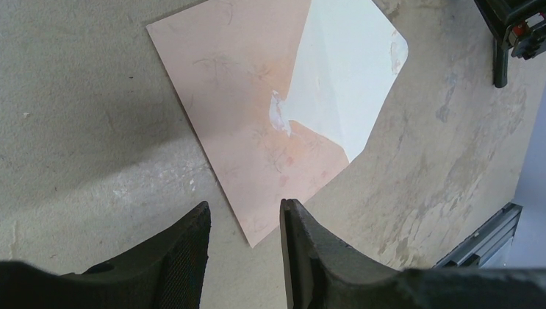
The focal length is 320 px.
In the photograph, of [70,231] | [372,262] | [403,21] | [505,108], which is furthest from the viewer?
[505,108]

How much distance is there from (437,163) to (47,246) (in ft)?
1.293

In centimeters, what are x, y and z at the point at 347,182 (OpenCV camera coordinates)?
(6.7, 2.5, 28.6)

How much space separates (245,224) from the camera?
224mm

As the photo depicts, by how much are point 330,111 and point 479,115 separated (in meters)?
0.295

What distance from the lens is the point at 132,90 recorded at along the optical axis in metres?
0.155

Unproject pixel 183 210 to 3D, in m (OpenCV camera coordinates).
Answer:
(-0.055, 0.034, 0.192)

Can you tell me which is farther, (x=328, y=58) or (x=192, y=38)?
(x=328, y=58)

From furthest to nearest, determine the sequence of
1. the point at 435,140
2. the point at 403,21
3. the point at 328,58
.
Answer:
the point at 435,140
the point at 403,21
the point at 328,58

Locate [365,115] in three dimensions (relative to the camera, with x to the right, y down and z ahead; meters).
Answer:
(0.079, -0.034, 0.271)

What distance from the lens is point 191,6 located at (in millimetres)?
161

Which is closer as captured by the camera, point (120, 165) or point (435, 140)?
point (120, 165)

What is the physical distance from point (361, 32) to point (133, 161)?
0.612ft

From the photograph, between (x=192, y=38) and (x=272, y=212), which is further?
(x=272, y=212)

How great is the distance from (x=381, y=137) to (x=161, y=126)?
20.8cm

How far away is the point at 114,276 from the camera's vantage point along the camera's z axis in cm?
5.8

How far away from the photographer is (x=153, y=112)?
16.5 cm

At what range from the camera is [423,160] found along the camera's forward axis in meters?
0.362

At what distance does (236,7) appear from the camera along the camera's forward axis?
0.174 meters

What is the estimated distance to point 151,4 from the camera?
14.9 centimetres

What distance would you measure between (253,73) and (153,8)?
6.6 cm

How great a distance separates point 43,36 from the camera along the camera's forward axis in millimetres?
128

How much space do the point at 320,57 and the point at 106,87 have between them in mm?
139
